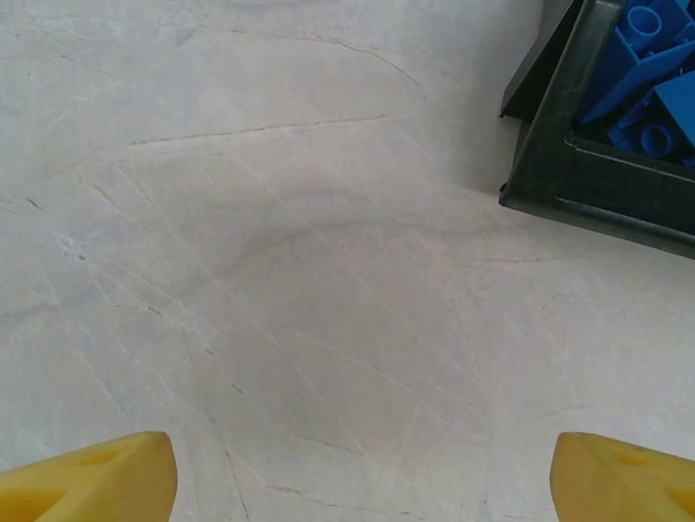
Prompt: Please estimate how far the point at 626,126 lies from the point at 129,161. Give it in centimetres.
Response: About 19.4 cm

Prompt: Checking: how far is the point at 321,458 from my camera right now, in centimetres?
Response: About 16.5 cm

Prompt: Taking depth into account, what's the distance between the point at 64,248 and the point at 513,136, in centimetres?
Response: About 17.8 cm

